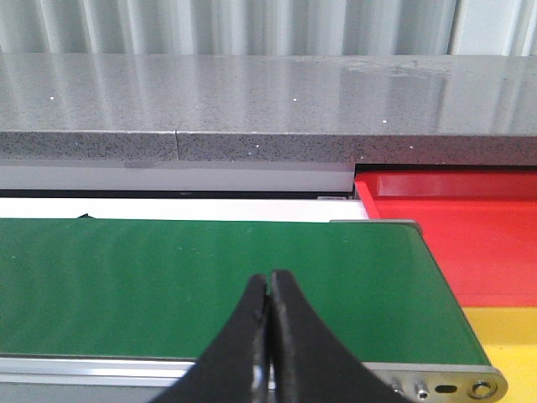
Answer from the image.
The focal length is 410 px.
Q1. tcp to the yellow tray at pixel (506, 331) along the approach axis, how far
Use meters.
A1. 0.170 m

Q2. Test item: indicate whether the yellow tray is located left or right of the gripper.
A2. right

